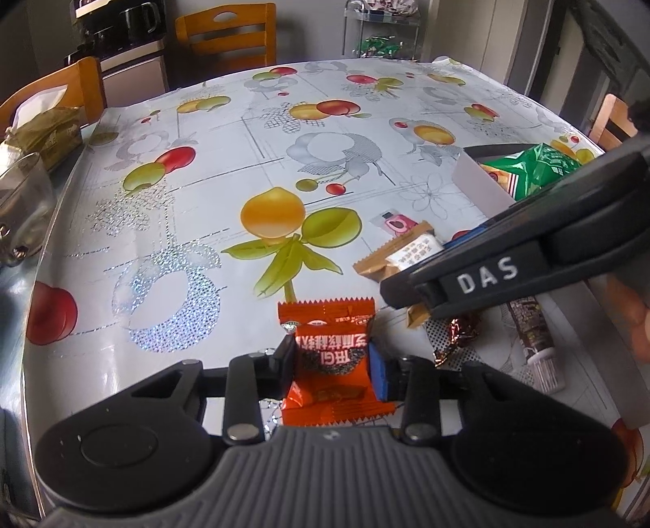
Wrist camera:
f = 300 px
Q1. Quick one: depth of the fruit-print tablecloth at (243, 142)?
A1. approx. 31.2cm

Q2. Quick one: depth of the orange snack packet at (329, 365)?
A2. approx. 14.3cm

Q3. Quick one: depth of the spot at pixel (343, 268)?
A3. approx. 21.0cm

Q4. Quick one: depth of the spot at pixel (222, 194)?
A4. approx. 25.4cm

